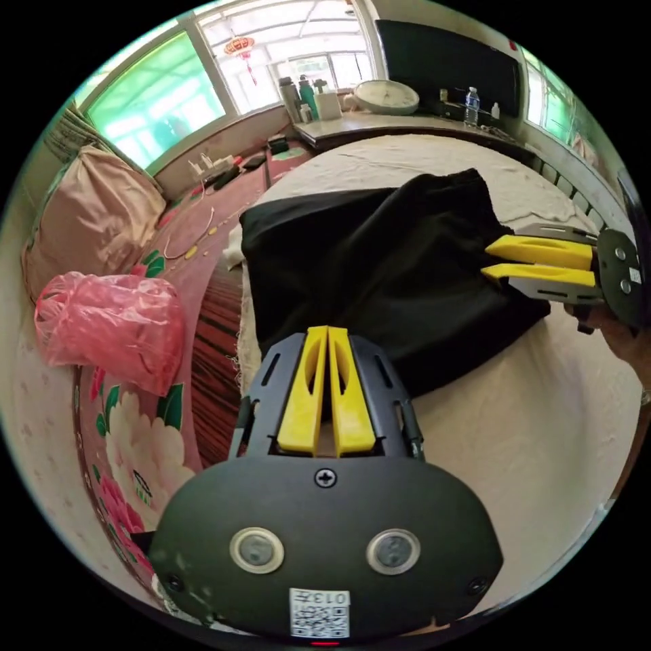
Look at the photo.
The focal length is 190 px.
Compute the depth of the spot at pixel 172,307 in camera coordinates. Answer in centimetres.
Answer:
Approximately 38.0 cm.
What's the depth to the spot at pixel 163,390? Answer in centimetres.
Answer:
That's 36.5 cm.
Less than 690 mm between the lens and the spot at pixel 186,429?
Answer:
yes
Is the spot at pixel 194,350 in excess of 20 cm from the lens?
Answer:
yes
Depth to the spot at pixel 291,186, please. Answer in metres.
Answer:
I'd estimate 0.394 m.
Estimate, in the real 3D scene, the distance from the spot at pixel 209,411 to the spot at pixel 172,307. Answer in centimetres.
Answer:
Around 32.1 cm.
